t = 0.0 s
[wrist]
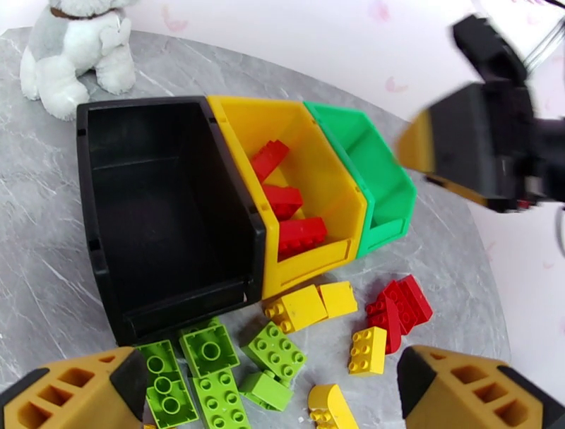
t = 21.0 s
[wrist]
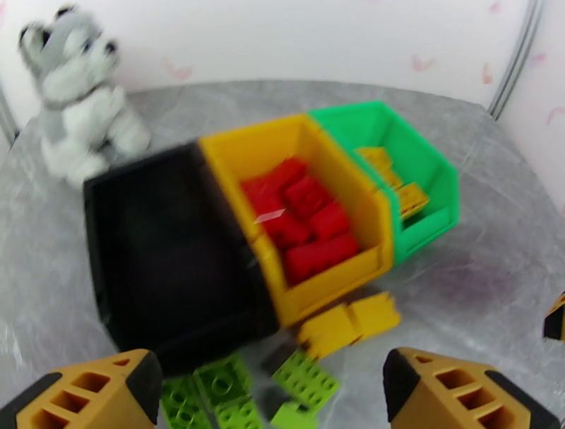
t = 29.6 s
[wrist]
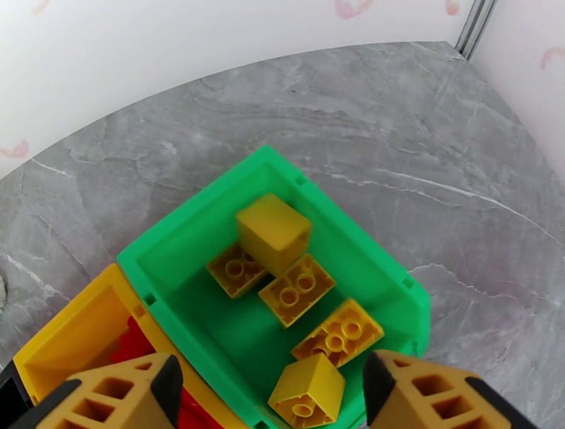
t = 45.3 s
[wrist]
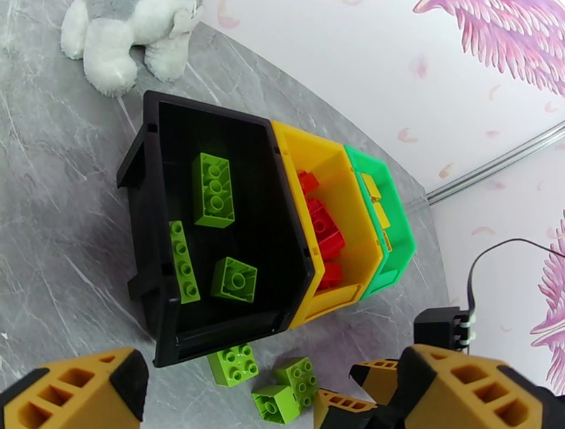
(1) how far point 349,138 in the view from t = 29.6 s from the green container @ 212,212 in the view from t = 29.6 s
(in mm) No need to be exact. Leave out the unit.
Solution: 180
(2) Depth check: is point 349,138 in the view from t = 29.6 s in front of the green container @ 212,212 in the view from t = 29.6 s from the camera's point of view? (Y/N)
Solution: N
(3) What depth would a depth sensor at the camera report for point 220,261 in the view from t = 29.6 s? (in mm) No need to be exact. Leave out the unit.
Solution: 214
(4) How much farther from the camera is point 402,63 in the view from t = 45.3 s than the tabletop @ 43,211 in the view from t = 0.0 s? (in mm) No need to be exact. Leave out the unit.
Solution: 259
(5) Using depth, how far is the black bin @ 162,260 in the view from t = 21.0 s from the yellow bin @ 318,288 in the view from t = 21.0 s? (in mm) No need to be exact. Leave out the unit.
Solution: 151
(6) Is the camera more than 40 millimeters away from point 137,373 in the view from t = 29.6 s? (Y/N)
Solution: Y
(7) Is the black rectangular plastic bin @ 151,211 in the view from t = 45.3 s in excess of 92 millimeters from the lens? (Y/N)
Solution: Y
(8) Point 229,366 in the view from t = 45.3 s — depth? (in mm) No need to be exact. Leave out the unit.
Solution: 207
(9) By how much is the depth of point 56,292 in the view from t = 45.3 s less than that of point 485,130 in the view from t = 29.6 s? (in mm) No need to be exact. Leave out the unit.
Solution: 156
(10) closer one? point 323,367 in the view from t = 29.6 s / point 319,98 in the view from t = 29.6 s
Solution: point 323,367 in the view from t = 29.6 s
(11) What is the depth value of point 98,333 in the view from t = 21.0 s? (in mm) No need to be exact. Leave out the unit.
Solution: 226
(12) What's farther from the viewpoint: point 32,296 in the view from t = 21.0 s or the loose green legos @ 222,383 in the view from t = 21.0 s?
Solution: point 32,296 in the view from t = 21.0 s
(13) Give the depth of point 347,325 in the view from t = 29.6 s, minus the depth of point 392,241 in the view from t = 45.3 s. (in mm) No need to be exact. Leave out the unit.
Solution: -225
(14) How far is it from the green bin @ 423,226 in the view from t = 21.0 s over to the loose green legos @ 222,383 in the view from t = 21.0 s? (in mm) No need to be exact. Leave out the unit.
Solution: 235
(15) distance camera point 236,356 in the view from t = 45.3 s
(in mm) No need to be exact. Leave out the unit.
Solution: 211
